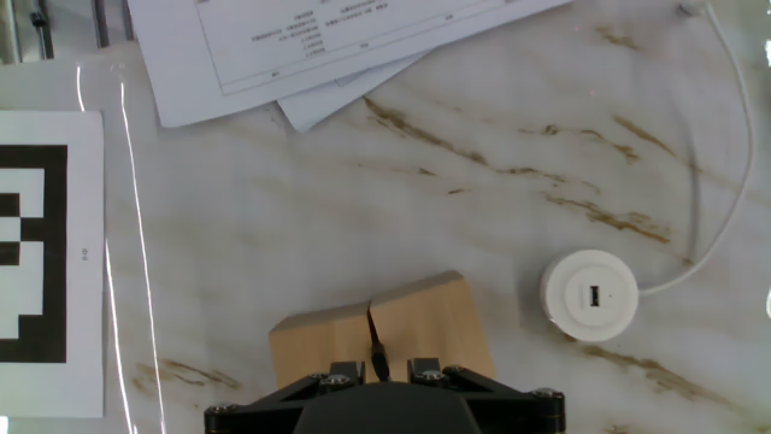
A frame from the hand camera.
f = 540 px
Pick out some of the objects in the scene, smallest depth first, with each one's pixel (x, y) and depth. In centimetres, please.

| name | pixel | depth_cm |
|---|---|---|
| wooden block | [302, 345] | 31.5 |
| wooden block | [437, 316] | 31.6 |
| white printed paper | [304, 110] | 37.5 |
| black and white marker sheet | [205, 59] | 37.6 |
| black and white marker sheet | [52, 239] | 37.8 |

